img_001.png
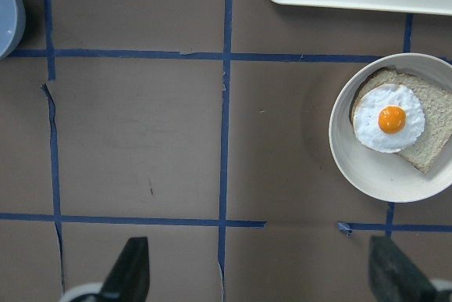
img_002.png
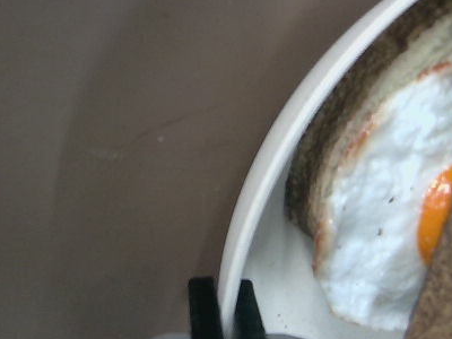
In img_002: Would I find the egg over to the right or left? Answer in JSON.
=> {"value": "right"}
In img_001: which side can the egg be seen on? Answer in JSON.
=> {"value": "right"}
